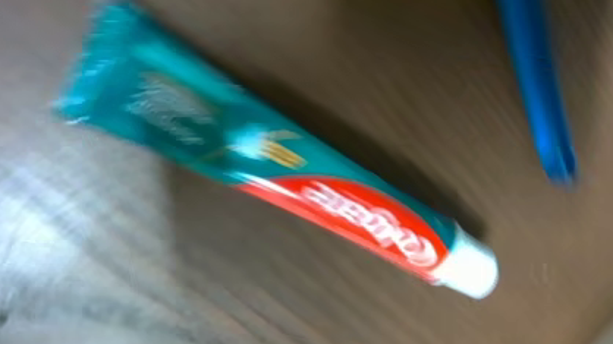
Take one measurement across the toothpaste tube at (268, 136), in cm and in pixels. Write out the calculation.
Physical size ≈ 12.5 cm
Edge pixels: (84, 53), (453, 220)
Size in pixels = √((453 - 84)² + (220 - 53)²) = 405 px
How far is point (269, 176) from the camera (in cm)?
14.0
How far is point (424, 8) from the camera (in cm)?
15.5
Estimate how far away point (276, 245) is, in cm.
16.4
